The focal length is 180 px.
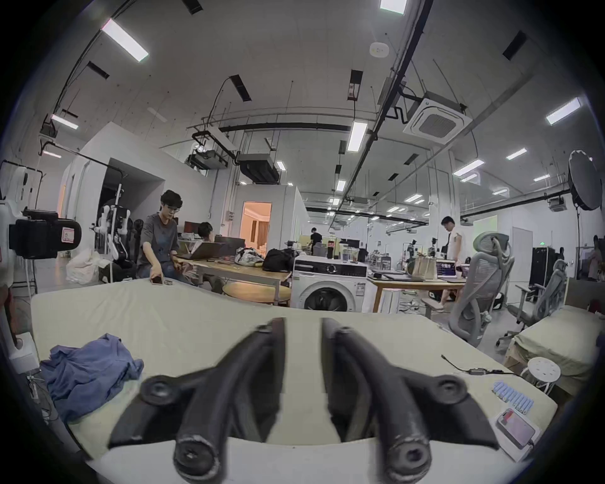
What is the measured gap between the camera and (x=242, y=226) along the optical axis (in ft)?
21.53

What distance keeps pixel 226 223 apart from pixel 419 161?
8.46 metres

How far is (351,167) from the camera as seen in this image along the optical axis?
8050 mm

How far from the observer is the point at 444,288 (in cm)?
123.0

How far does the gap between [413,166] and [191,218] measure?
9363 mm

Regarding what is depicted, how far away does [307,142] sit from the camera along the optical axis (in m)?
6.67

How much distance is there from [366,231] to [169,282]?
824.8cm

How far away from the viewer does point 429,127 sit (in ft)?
7.36

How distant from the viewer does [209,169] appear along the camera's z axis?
5.63m

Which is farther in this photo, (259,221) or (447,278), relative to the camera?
(259,221)

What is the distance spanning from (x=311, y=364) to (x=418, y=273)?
137.6 cm

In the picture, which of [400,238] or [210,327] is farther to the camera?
[400,238]

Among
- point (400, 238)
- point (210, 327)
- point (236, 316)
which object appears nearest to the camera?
point (210, 327)

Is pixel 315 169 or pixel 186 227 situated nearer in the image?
pixel 186 227

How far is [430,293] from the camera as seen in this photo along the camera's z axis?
3456 mm

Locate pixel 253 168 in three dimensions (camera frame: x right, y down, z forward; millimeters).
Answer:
(-1558, -2355, 5273)

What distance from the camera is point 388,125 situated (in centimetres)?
475.3

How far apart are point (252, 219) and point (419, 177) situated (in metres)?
7.15

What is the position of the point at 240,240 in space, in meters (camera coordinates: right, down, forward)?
(-0.608, -0.020, 1.706)

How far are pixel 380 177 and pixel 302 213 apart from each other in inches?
181.86

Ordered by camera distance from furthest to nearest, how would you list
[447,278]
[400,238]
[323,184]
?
[323,184], [400,238], [447,278]

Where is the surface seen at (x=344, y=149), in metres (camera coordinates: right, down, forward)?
(1.808, -3.936, 6.851)

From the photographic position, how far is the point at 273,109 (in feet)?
15.50
